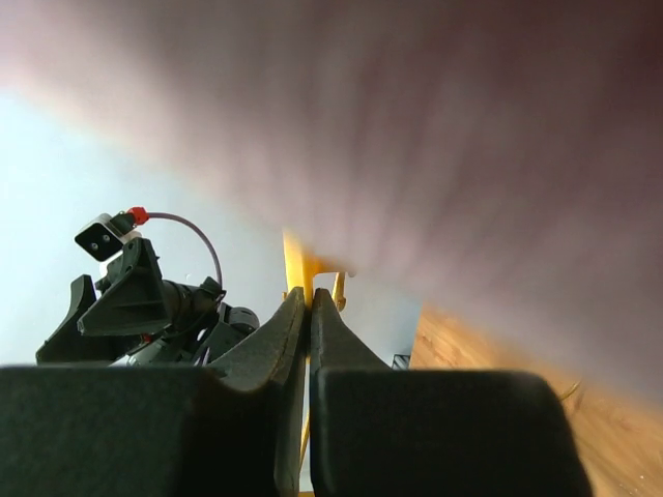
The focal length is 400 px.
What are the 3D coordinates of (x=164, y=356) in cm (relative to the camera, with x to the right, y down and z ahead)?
(-19.6, 13.3, 47.9)

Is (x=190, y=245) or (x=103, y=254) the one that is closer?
(x=103, y=254)

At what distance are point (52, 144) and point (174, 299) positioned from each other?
0.469m

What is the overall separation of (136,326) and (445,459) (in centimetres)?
38.8

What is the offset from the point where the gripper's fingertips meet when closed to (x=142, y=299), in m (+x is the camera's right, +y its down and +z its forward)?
(-0.173, 0.032, 0.237)

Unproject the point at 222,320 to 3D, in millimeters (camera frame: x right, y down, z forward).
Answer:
(-129, 91, 490)

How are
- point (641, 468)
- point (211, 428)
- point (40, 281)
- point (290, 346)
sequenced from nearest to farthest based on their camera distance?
1. point (211, 428)
2. point (290, 346)
3. point (641, 468)
4. point (40, 281)

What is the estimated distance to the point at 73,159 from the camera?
2.331ft

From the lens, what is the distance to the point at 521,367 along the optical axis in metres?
0.524

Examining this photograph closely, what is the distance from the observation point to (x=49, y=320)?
0.756 metres

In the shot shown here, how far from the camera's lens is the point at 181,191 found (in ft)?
2.492

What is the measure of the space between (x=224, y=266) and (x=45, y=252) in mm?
322

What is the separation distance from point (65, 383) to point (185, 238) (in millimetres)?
787

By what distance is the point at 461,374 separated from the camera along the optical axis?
0.033 metres

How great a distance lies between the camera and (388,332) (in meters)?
0.908

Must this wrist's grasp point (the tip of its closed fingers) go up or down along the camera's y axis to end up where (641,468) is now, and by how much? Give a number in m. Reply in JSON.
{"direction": "down", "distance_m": 0.183}

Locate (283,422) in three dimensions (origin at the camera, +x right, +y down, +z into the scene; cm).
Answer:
(-0.7, 2.9, 6.5)

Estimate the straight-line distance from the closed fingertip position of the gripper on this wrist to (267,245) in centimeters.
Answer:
67.6

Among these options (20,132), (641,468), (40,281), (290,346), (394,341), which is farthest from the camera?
(394,341)

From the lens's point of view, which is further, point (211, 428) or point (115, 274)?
point (115, 274)

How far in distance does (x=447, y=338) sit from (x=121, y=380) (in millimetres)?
737

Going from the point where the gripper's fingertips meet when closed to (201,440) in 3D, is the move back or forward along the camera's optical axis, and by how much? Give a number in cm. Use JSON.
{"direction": "back", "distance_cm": 11.4}

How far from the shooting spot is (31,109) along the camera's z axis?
0.683m

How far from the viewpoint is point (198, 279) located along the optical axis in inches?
31.45

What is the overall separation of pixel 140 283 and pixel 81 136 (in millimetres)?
465

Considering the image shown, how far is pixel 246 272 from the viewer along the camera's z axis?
0.816m

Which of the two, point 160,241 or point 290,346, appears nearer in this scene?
point 290,346
